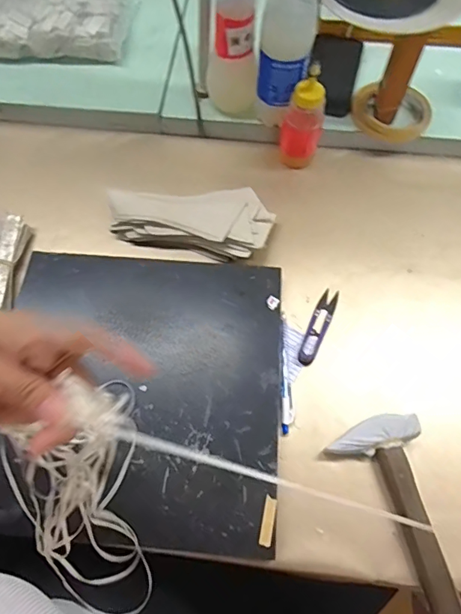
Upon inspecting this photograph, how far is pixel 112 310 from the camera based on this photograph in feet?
1.724

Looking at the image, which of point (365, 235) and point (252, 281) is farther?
point (365, 235)

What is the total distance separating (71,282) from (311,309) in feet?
0.927

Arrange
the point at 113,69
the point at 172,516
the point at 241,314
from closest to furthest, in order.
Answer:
1. the point at 172,516
2. the point at 241,314
3. the point at 113,69

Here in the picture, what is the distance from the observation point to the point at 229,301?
52.9 cm

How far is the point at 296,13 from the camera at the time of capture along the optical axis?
51.3cm

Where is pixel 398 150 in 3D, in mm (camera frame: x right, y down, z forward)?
(233, -219, 657)

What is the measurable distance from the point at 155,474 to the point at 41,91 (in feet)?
1.940

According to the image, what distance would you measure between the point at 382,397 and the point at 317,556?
0.175 m

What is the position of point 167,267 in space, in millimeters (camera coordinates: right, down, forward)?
(-75, -48, 551)

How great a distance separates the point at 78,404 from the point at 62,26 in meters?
0.613

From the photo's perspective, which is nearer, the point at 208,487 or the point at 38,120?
the point at 208,487

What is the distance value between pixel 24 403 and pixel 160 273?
0.306 meters

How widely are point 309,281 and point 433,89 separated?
1.225 feet

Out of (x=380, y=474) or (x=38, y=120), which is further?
(x=38, y=120)

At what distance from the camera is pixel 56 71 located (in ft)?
2.240

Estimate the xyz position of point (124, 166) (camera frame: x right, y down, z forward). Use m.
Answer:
(-0.149, -0.198, 0.648)

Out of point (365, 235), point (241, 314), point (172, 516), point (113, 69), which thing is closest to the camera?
point (172, 516)

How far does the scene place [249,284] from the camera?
0.538 metres

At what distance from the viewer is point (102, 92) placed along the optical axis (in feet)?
2.263

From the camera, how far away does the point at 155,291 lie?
1.761 ft

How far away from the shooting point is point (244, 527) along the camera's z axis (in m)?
0.435

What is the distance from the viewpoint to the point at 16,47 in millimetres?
656
